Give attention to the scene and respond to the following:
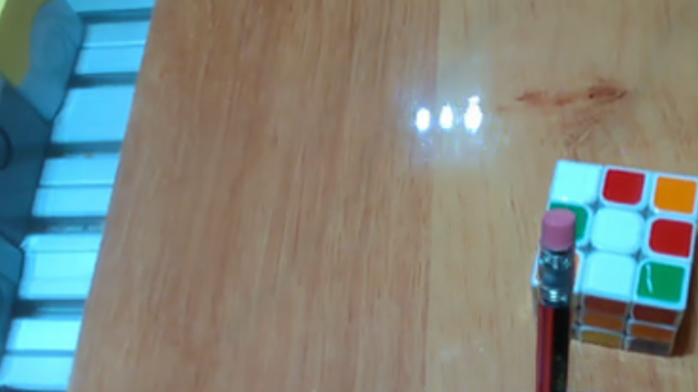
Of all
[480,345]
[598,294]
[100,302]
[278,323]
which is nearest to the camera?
[598,294]

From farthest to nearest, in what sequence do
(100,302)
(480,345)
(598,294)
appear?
(100,302) > (480,345) > (598,294)

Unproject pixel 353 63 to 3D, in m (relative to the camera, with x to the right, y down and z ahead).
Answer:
(0.003, -0.070, 0.451)

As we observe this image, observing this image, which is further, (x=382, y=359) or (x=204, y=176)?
(x=204, y=176)

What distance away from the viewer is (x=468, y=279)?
0.378 meters

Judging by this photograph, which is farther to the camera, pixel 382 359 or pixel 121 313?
pixel 121 313

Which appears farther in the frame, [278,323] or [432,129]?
[432,129]

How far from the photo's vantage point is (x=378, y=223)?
1.318 feet

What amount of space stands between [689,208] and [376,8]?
21.7 centimetres

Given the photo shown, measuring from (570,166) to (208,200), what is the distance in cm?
18.5

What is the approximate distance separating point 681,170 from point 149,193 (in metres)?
0.258

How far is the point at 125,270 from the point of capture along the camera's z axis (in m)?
0.420

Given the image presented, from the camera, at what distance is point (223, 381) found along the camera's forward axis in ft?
1.249

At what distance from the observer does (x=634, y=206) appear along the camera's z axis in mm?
318

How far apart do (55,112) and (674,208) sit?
331 mm

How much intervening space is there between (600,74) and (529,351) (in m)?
0.146

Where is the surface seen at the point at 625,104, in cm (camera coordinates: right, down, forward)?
(13.2, -4.4, 40.4)

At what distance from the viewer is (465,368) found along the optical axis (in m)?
0.359

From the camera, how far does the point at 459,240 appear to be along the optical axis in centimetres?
38.9

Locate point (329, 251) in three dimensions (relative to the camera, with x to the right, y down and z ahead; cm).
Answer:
(-0.9, 2.6, 40.1)

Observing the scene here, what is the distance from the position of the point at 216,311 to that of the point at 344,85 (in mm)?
134

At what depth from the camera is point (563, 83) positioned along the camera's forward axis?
41.7 cm

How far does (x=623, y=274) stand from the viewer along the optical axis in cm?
30.6
